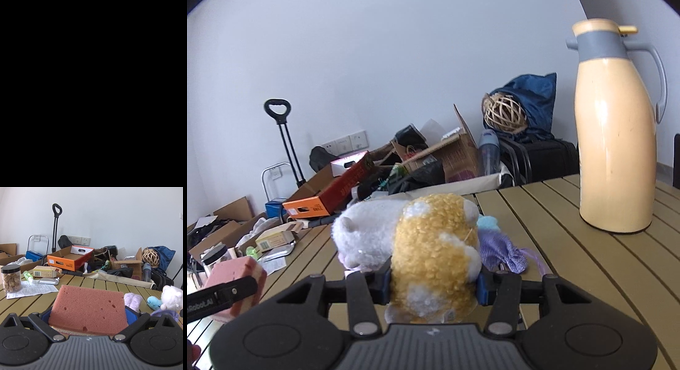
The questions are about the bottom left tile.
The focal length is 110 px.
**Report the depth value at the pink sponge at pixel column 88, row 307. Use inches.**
The pink sponge at pixel column 88, row 307 sits about 5 inches away.

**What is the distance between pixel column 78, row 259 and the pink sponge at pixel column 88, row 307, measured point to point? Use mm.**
It's about 548 millimeters.

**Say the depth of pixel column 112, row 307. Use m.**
I'd estimate 0.13 meters.

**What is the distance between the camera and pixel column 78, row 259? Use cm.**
Around 64 centimeters.

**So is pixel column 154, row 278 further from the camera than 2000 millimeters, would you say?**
No.

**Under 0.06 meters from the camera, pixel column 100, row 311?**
No.

